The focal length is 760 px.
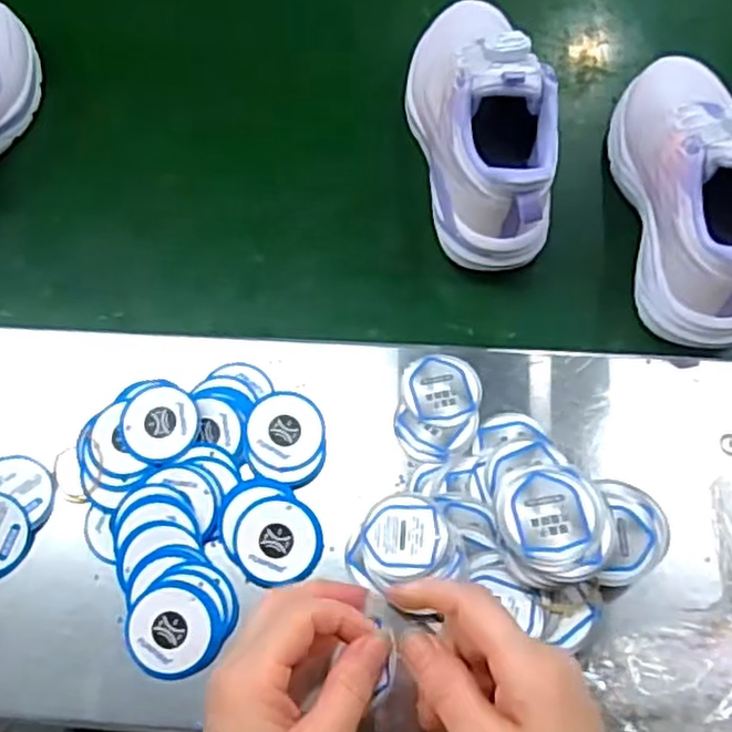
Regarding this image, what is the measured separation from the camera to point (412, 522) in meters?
0.43

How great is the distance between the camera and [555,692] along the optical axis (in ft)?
0.96

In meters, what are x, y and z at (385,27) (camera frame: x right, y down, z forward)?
(0.015, -0.280, 0.641)

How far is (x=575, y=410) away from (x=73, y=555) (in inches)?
12.30

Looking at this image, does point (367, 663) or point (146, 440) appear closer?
point (367, 663)

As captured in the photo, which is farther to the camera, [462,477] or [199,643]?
[462,477]

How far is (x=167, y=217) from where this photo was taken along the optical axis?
55.9 cm

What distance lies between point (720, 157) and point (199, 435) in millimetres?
343

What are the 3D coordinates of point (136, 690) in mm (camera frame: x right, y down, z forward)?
(-123, 174, 393)

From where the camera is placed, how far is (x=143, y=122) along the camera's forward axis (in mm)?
589

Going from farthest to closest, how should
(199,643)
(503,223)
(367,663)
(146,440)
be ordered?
(503,223)
(146,440)
(199,643)
(367,663)

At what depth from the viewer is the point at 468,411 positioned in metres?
0.47

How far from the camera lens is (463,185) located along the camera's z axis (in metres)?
0.50

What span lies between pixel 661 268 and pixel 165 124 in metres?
0.38

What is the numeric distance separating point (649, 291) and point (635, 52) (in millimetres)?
236

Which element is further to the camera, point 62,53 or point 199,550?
point 62,53

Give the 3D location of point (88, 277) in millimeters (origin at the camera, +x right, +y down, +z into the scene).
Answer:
(-201, -64, 533)

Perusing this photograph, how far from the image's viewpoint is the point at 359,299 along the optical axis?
0.53 metres

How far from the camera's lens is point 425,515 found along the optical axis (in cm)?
42.9

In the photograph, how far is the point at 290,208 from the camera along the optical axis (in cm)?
55.8

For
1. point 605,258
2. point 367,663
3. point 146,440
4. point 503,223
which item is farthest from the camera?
point 605,258

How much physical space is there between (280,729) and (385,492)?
0.17 meters

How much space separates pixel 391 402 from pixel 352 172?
19.5cm
